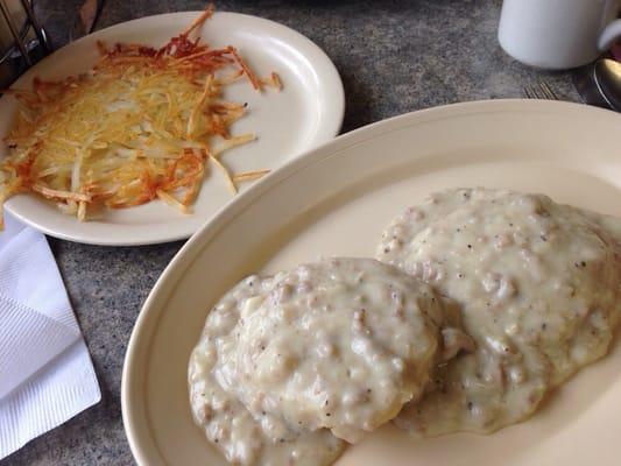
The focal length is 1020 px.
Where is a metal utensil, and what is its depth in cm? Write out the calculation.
Position in the image: (541, 92)
Edges: (524, 89), (559, 98)
Size in pixels = sqrt((559 - 524)^2 + (98 - 89)^2) = 36 px
True size ≈ 2.6 cm
Distance = focal length * true size / size in pixels = 1020 * 2.6 / 36 = 73.7 cm
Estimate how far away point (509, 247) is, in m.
0.573
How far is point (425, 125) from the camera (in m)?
0.656
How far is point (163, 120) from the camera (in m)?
0.744
